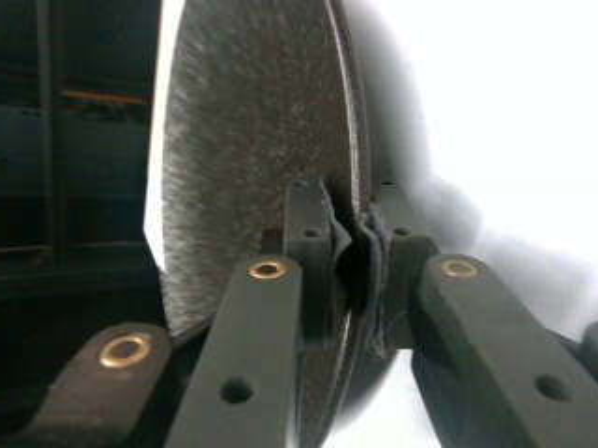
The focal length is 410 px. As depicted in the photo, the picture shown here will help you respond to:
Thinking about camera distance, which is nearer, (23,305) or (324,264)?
(324,264)

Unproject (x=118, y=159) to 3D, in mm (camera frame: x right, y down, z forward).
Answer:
(-666, -238, 1522)

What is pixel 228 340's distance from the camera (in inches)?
2.42

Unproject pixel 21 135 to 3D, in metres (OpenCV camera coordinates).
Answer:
(-0.958, -0.307, 1.429)

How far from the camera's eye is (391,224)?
0.288ft

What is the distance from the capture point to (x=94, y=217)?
158.7cm

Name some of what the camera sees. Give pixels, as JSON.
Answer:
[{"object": "plate", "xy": [245, 140]}]

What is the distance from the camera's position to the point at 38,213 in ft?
5.18

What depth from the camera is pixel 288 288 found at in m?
0.07

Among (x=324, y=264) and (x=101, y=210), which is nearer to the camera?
(x=324, y=264)

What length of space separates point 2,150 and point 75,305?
0.59m

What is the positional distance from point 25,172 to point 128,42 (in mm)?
619

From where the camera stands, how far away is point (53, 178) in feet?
4.04

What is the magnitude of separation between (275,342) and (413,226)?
42mm

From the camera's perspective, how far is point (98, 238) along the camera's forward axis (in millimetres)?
1631

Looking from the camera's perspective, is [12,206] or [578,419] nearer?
[578,419]

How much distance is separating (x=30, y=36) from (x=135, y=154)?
2.631ft

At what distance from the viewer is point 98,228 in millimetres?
1615
